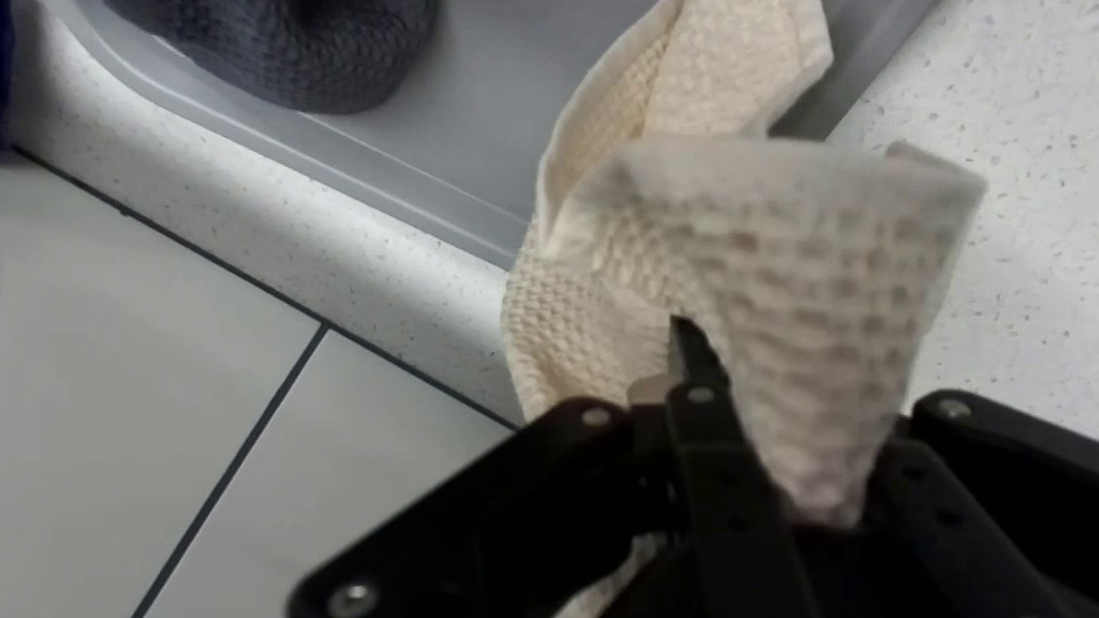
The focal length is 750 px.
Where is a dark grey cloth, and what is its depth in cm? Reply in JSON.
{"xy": [282, 13], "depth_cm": 22.4}
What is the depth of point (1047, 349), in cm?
33.9
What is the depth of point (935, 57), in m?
0.265
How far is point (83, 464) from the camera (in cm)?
32.8
